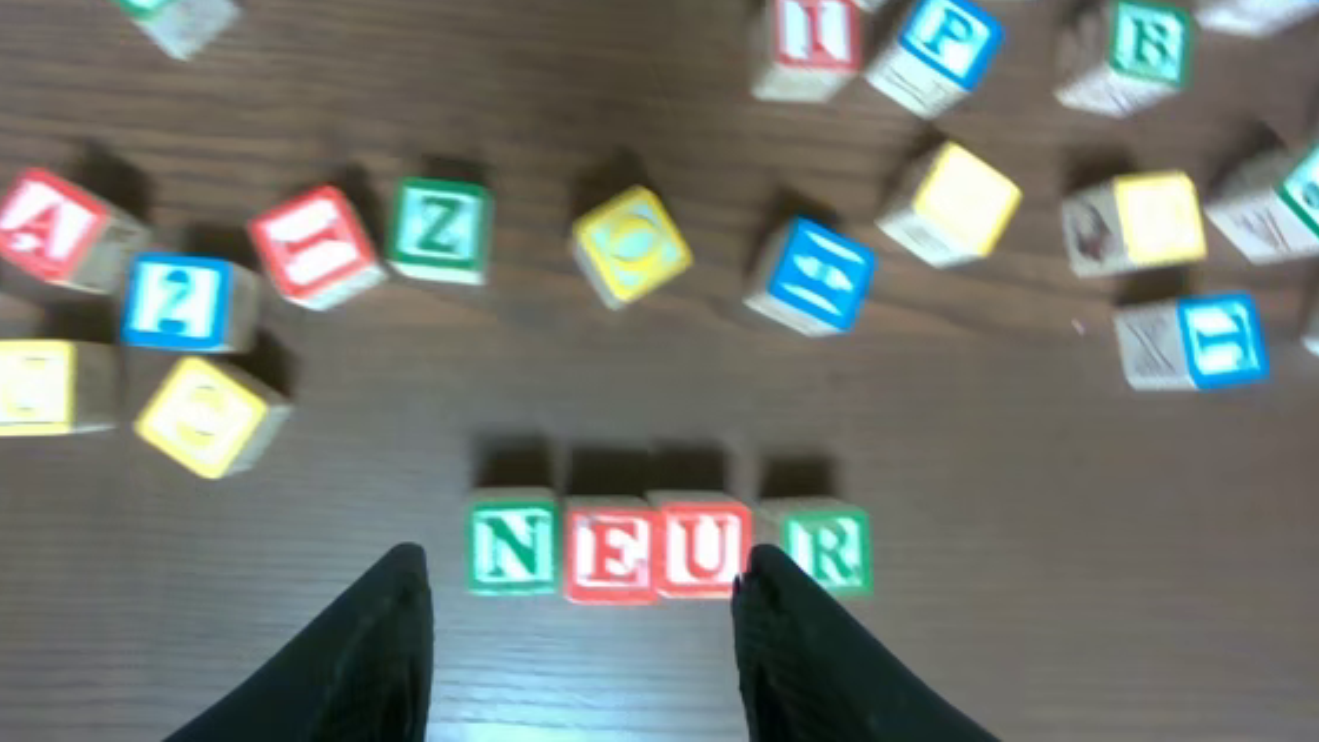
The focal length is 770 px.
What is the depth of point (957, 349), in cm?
29.6
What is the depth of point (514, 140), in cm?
29.0
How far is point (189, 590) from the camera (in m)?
0.267
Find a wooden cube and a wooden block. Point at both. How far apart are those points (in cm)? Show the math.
Wooden cube: at (57, 232), depth: about 24.5 cm
Wooden block: at (945, 215), depth: about 26.9 cm
Offset across the image: about 29.8 cm
Depth offset = 26.9 - 24.5 = 2.4 cm
Straight-line distance = sqrt(offset across the image^2 + depth offset^2) = sqrt(29.8^2 + 2.4^2) = 29.9 cm
